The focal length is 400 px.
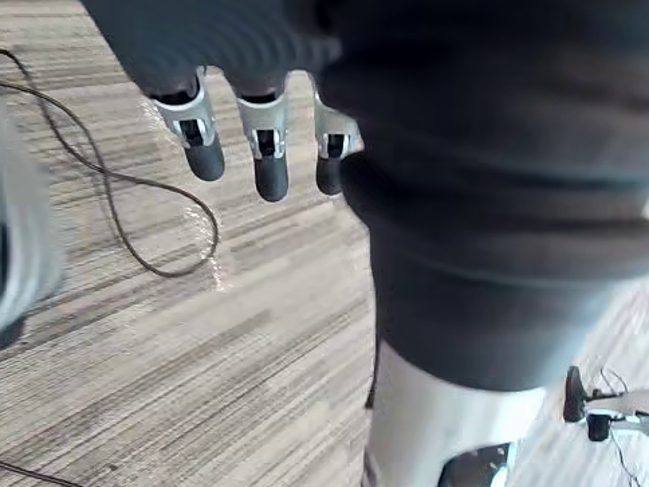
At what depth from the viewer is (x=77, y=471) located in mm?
500

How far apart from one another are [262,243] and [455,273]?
64.2cm

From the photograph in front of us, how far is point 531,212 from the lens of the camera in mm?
59

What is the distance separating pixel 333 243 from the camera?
2.587ft

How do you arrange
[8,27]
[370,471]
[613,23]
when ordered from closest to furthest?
[613,23] → [370,471] → [8,27]

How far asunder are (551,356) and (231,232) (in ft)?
2.03

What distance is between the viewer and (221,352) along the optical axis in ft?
2.08

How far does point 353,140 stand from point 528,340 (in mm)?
111

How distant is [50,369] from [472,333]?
570mm

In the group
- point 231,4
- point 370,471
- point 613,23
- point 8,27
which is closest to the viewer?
point 613,23

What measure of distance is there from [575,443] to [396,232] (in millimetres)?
1667

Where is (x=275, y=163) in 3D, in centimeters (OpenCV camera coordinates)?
(-2.1, -3.5, 17.5)

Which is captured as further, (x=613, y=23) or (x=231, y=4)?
(x=231, y=4)

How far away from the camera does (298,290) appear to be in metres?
0.73

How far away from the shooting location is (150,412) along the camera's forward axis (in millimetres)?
559

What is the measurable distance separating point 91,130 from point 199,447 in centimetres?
47.4

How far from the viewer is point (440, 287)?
67 mm

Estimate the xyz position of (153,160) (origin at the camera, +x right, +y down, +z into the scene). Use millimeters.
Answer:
(-250, -122, 587)

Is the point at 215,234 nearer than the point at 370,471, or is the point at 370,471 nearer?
the point at 370,471

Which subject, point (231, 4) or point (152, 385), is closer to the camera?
point (231, 4)

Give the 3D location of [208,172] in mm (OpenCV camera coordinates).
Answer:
(-57, -35, 197)

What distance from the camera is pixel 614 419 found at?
4.529ft

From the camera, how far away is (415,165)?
0.06 metres
